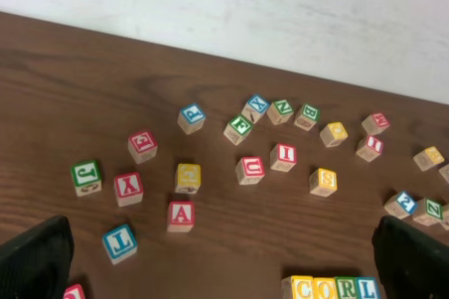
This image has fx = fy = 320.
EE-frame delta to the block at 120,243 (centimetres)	left 11.2 / down 21.2 / forward 19.3
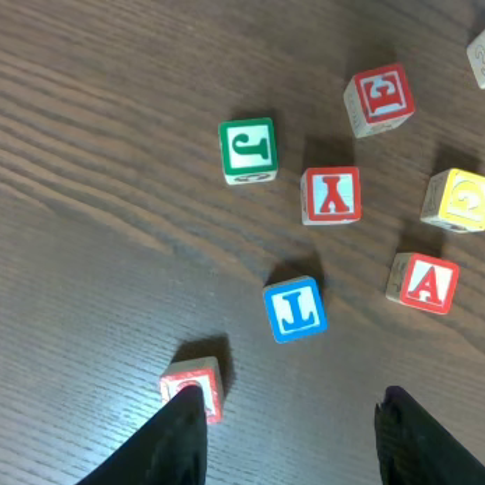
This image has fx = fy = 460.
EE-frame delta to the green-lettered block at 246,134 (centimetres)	left 2.3 / up 2.0 / forward 18.3
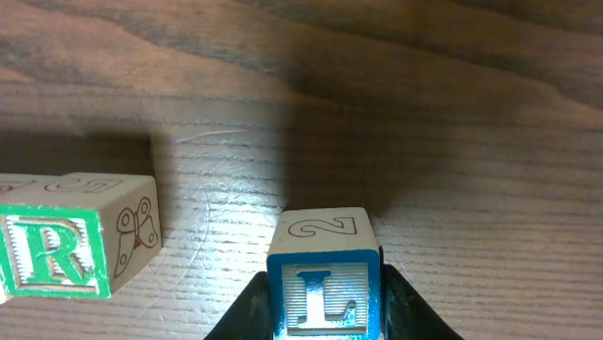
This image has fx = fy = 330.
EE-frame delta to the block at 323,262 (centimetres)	right 0.1 / up 1.6 / back 0.2
